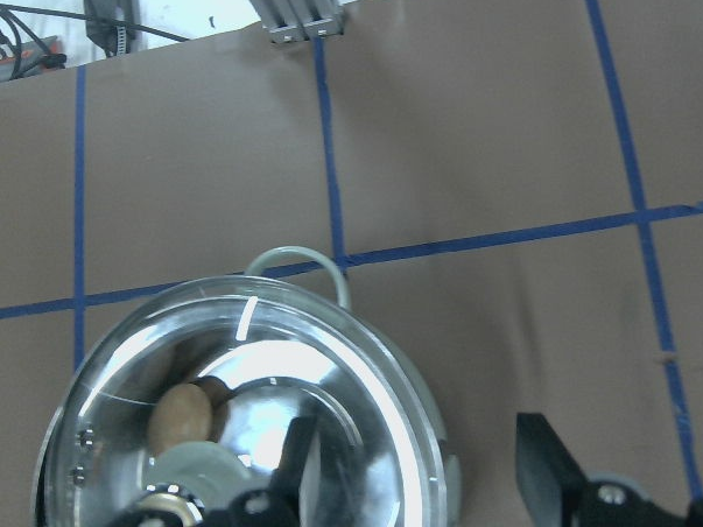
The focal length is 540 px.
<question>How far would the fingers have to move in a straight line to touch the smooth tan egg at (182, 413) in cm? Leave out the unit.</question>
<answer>26.8</answer>
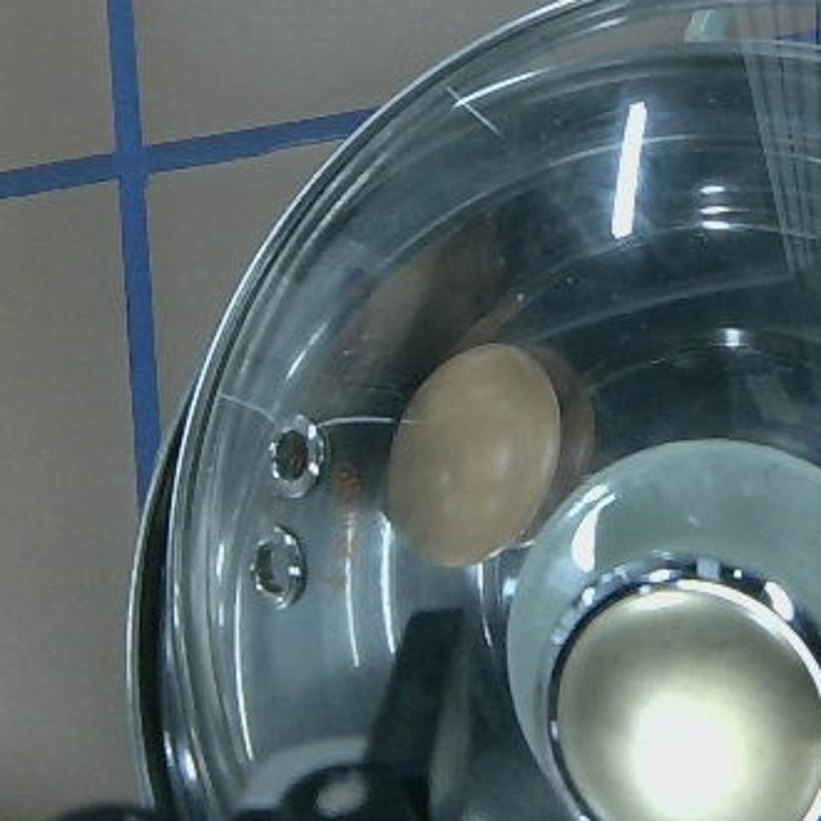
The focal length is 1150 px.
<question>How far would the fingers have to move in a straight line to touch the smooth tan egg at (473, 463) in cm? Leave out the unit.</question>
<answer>13.0</answer>
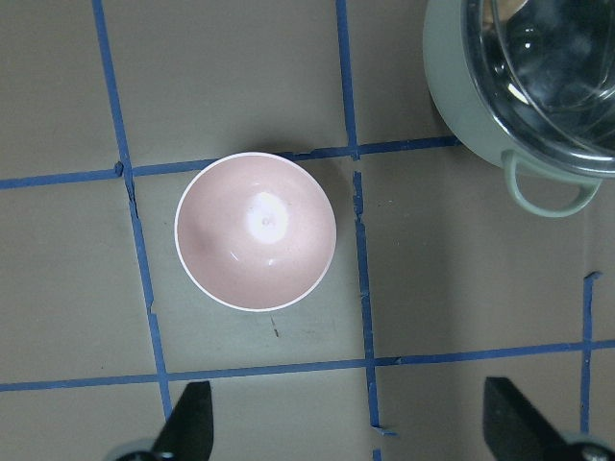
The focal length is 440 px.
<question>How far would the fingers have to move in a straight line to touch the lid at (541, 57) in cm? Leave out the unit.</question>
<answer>36.8</answer>
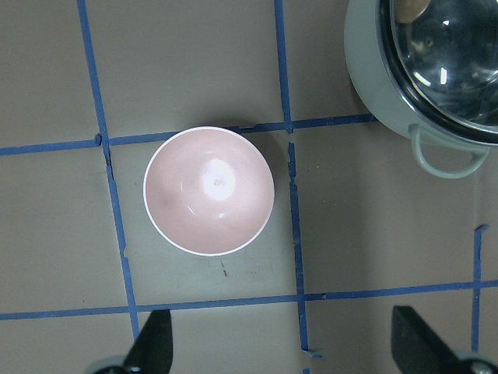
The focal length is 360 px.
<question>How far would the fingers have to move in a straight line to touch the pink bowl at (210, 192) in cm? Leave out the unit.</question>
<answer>32.0</answer>
